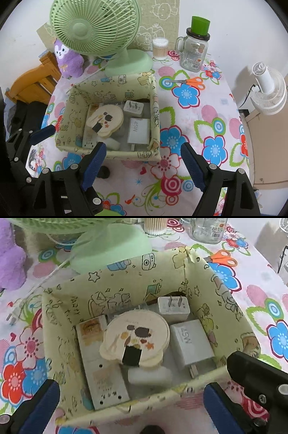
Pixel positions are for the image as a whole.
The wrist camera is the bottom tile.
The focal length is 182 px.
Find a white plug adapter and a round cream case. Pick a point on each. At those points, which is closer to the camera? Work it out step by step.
White plug adapter: at (173, 305), depth ≈ 22.1 cm
Round cream case: at (137, 334), depth ≈ 19.8 cm
Compare the depths: 19.8 < 22.1
Answer: round cream case
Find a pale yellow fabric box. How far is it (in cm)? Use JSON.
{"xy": [122, 277], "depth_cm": 21.0}
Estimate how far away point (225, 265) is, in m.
0.321
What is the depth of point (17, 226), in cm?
30.3
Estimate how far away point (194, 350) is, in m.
0.211
